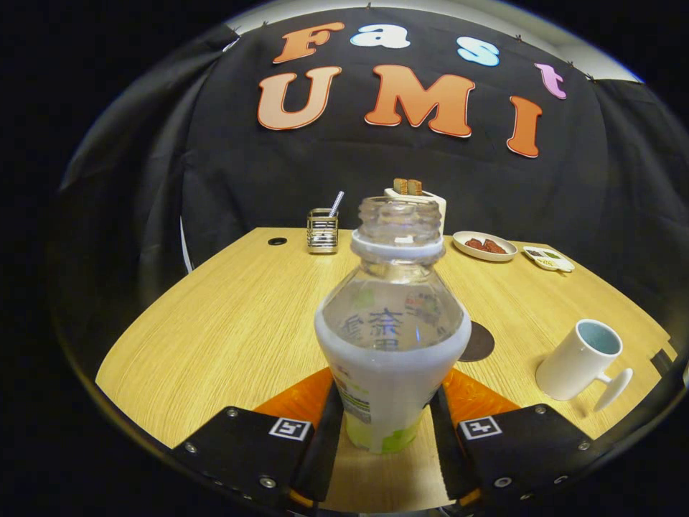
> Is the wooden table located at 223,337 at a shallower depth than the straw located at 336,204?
yep
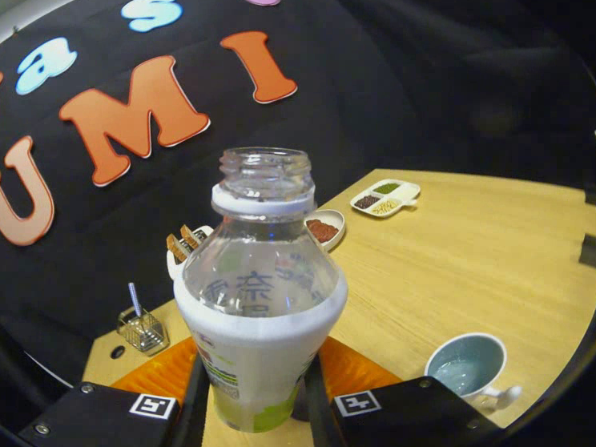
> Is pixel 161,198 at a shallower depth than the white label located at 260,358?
nope
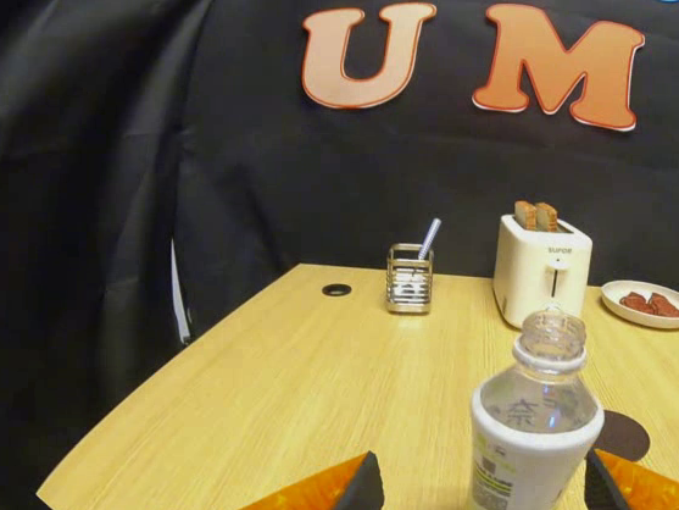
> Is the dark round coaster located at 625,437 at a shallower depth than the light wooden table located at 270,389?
yep
